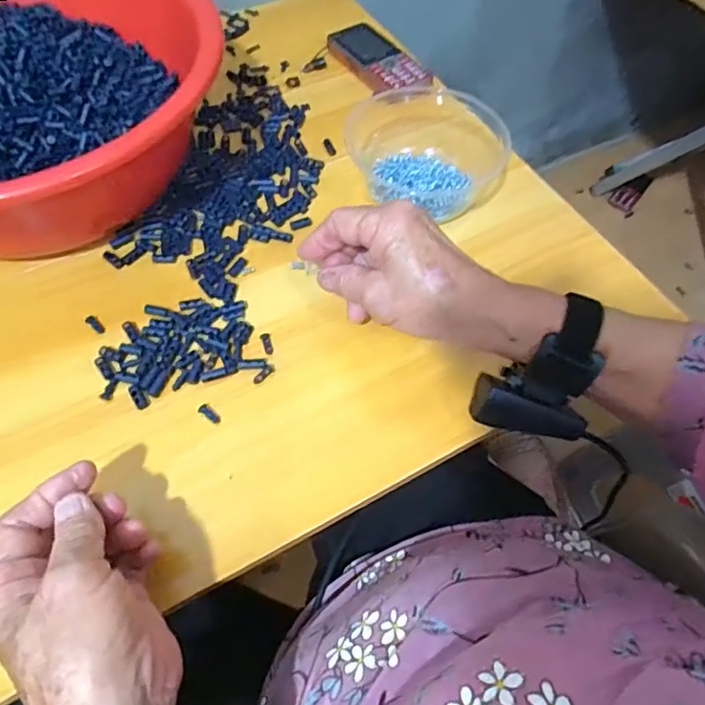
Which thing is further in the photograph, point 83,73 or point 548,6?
point 548,6

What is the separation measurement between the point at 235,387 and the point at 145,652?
183mm

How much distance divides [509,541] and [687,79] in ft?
3.41

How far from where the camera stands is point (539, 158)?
1.27 meters

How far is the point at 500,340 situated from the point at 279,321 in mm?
179

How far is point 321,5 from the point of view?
659 millimetres

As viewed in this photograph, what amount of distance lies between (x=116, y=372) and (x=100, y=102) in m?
0.27

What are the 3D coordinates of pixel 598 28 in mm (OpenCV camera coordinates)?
(463, -611, 1009)

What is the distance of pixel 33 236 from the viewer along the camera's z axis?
0.40 meters

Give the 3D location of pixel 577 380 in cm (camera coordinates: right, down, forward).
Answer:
(13.0, 1.6, 31.1)

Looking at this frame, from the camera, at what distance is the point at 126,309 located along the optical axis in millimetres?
420

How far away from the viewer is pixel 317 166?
0.51 meters

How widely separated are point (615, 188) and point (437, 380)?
103.5cm

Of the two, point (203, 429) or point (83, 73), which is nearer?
point (203, 429)

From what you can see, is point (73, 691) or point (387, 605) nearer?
point (73, 691)

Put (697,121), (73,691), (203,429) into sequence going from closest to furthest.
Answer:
(73,691), (203,429), (697,121)

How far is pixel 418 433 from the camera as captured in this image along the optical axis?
0.39m

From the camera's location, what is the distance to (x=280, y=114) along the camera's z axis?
548 mm

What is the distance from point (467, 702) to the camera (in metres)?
0.22

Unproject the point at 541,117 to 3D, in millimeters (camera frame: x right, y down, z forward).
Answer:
(421, -523, 1191)

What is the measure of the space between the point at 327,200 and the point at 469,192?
129 mm

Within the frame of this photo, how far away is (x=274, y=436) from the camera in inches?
14.91

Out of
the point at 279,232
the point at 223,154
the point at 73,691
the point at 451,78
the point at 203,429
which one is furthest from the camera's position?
the point at 451,78
